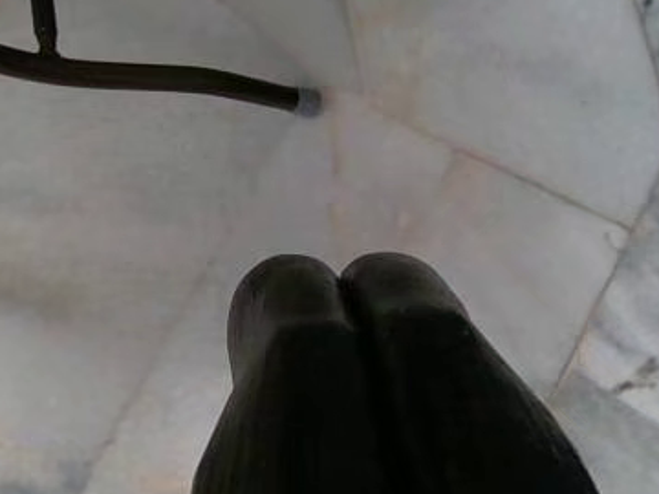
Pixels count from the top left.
**Question:** What's the depth to pixel <253, 160>? Reply in plain English.
**Answer:** From where the picture was taken, pixel <253, 160> is about 685 mm away.

**Question:** What's the depth to pixel <103, 386>? Reply in plain English.
**Answer:** From where the picture was taken, pixel <103, 386> is about 642 mm away.

**Question:** What's the depth to pixel <313, 130>? Reply in plain English.
**Answer:** From where the picture was taken, pixel <313, 130> is about 692 mm away.

**Question:** What's the depth to pixel <324, 46>? Reply in plain English.
**Answer:** From where the picture was taken, pixel <324, 46> is about 709 mm away.

**Question:** What's the depth to pixel <628, 154>? Reply in plain English.
**Answer:** From where the picture was taken, pixel <628, 154> is about 699 mm away.

**Question:** What's the depth to pixel <429, 141>? Reply in plain English.
**Answer:** From where the picture was taken, pixel <429, 141> is about 695 mm away.

**Question:** Under 1100 mm from the camera, pixel <297, 15>? Write 1 for yes and 0 for no.
**Answer:** 1

